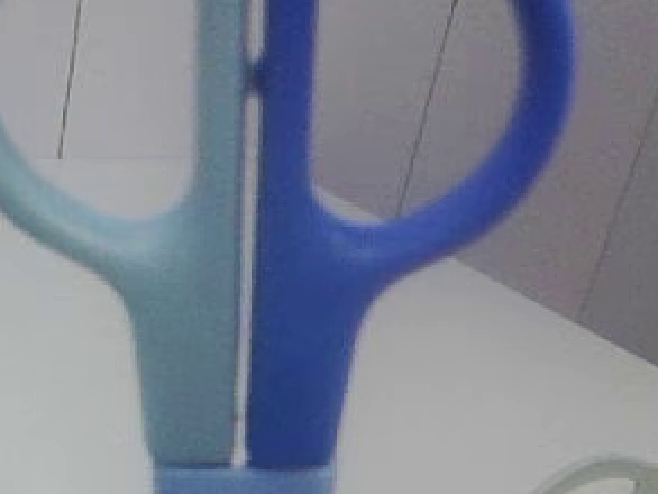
Input: Tell me the distance from the viewpoint to the spot at (360,147). Measure in centimetres. Roughly is fine. Tell me briefly.
Output: 107cm.
Input: Tell me the distance from the viewpoint to the spot at (591,10). Measure in centimetres. Roughly is fine. Tell me briefly.
Output: 117cm.
Input: Tell me the distance from the viewpoint to the spot at (598,259). Measure in centimetres. Roughly is fine. Tell me briefly.
Output: 134cm.
Input: Tell me the distance from the viewpoint to the spot at (102,189). Measure in centimetres. Roughly is fine. Tell me briefly.
Output: 84cm.
Input: Tell me the distance from the viewpoint to the spot at (567,382). Measure in centimetres. Roughly is fine. Tell me briefly.
Output: 68cm.
Input: Tell me the distance from the viewpoint to the spot at (147,138). Measure in centimetres. Roughly is fine. Tell me briefly.
Output: 94cm.
Input: Taking depth into account, what's the distance between the spot at (567,382) and the spot at (147,138), in centimetres? Roughly is fine. Tell me briefly.
Output: About 43cm, straight-line.
